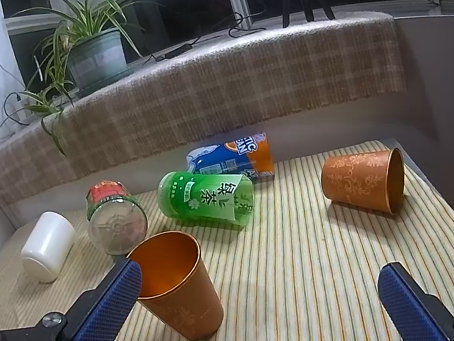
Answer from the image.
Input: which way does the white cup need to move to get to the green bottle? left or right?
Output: right
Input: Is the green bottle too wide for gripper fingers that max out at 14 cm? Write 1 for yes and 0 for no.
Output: 0
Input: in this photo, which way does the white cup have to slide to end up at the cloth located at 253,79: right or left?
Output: right
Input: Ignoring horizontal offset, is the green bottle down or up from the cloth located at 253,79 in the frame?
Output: down
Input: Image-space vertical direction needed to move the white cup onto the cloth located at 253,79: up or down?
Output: up
